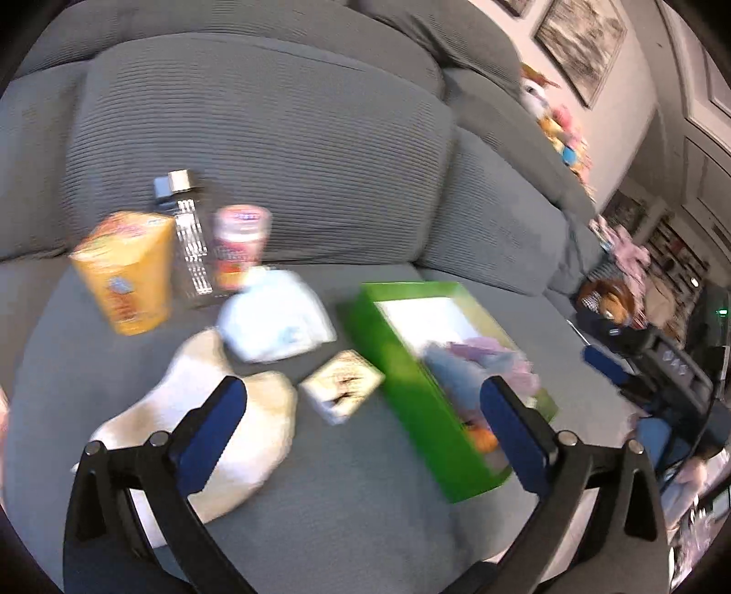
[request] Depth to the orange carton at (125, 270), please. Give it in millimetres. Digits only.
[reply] 188
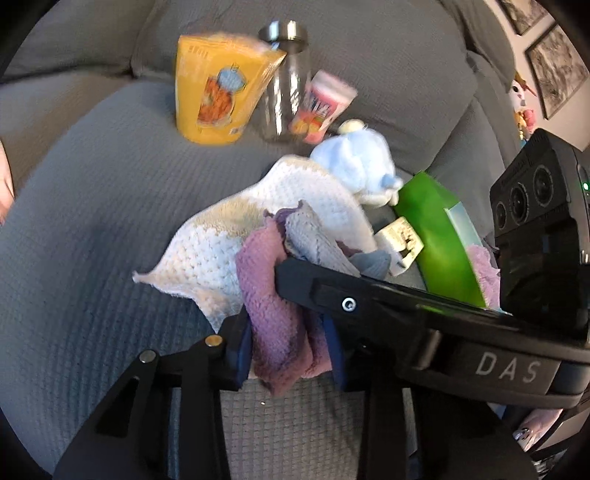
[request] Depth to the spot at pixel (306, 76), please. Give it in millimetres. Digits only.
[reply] 245
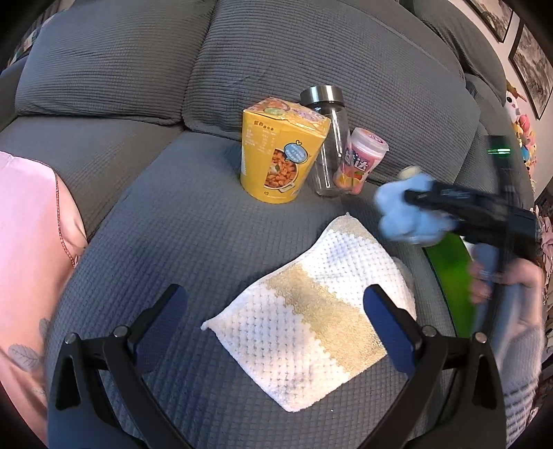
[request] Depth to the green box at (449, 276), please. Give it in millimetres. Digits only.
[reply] 248
